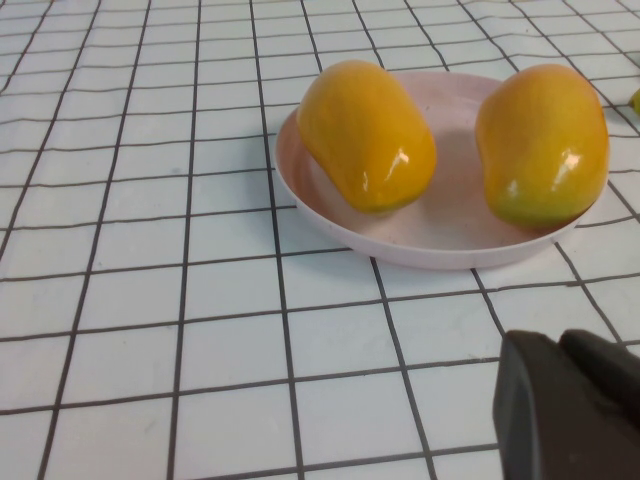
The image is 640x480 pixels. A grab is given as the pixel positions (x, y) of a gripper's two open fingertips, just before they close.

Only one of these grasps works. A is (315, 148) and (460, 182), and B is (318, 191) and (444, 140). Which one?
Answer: B

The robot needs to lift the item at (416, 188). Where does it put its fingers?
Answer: [[301, 164], [431, 127]]

